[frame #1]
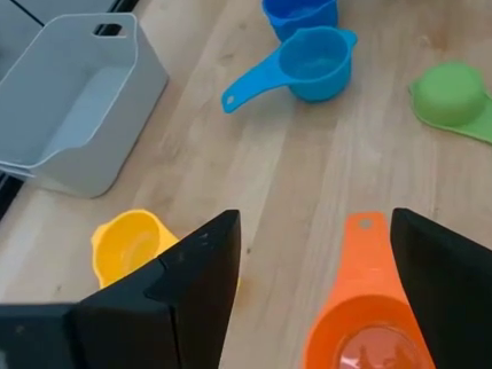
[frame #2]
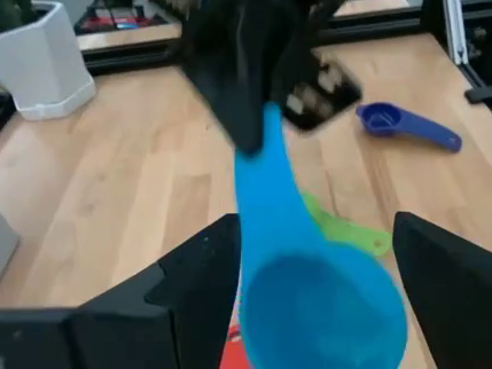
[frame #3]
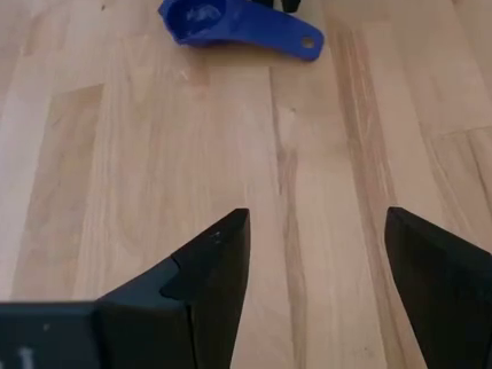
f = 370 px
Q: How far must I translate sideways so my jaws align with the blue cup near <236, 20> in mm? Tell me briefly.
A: About 45 mm to the left.
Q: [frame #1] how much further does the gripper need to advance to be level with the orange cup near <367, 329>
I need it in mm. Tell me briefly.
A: The orange cup near <367, 329>: 102 mm.
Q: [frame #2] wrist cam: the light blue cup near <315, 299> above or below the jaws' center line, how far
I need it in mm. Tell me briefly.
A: I'd say 48 mm down.
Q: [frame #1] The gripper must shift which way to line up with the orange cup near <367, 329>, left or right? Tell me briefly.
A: Easy: right.
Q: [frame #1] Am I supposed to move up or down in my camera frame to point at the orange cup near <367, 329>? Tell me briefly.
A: Should be down.
